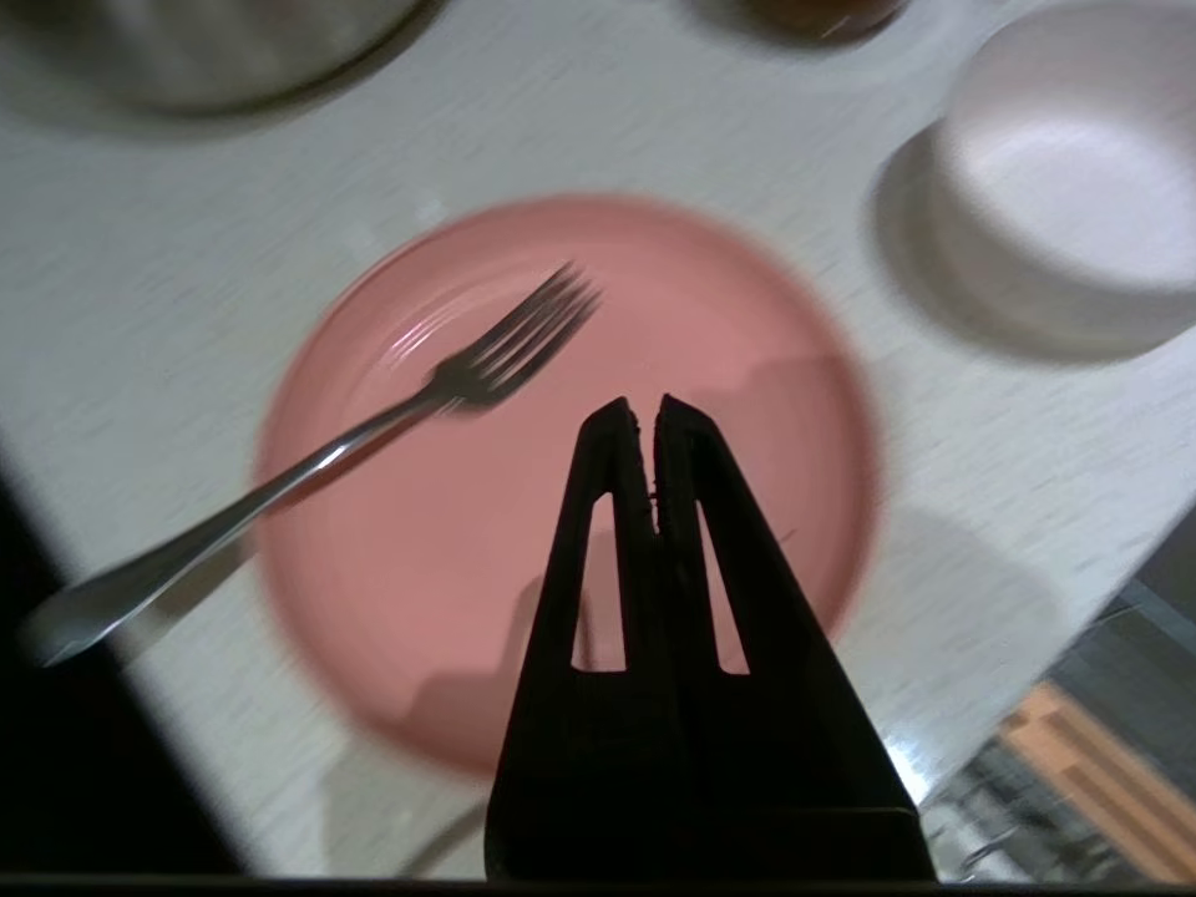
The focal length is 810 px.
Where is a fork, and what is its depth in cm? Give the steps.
Location: (322, 455)
Edges: (28, 659), (595, 294)
Size in the image = sqrt((595 - 28)^2 + (659 - 294)^2) = 674 px
Actual size ≈ 22.4 cm
Depth = focal length * actual size / size in the image = 810 * 22.4 / 674 = 26.9 cm
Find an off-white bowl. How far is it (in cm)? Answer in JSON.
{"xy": [1133, 188], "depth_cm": 27.0}
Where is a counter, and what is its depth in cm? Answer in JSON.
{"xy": [148, 310], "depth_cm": 31.3}
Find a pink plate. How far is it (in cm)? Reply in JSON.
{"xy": [471, 586], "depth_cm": 24.9}
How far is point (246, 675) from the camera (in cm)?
25.2
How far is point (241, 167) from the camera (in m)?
0.335
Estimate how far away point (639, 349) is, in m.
0.273
